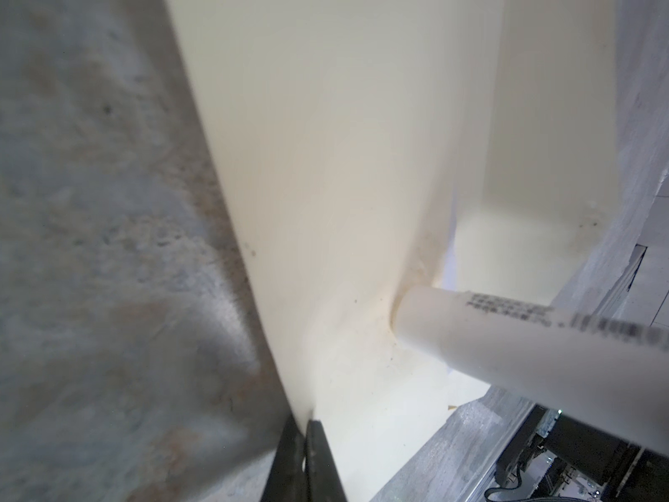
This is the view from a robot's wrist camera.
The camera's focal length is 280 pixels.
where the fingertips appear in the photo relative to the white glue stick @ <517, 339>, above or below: below
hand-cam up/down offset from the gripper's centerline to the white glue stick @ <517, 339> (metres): 0.039 up
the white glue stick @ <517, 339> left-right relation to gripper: right
